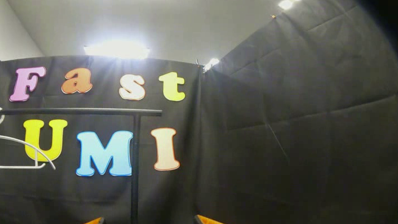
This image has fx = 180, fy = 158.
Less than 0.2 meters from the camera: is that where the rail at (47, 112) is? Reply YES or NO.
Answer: NO
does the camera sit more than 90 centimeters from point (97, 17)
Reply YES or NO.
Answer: YES
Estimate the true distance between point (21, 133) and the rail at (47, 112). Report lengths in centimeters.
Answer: 87.8 centimeters
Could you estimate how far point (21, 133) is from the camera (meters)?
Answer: 0.702 meters
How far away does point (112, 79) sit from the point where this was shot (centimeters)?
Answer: 112.8 centimeters
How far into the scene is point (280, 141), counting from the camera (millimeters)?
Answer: 679 millimeters
